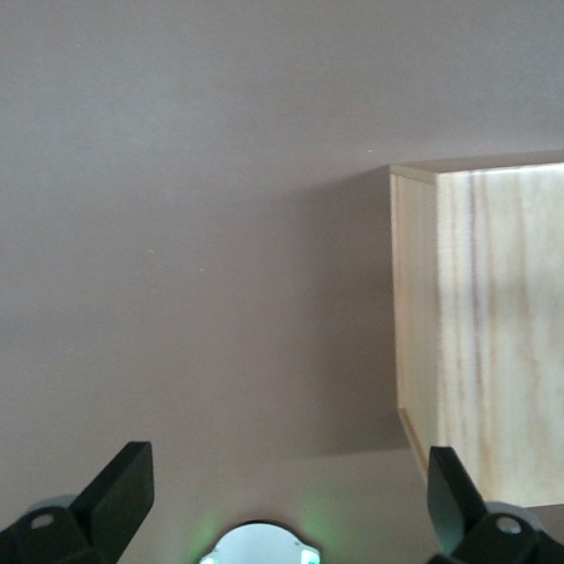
Question: How far sideways, vertically and forward or back is the block at 550,271 from the tool tip?
A) left by 21 cm, up by 6 cm, forward by 25 cm
B) right by 21 cm, up by 6 cm, forward by 25 cm
C) right by 21 cm, down by 6 cm, forward by 25 cm
D) left by 21 cm, down by 6 cm, forward by 25 cm
Answer: B

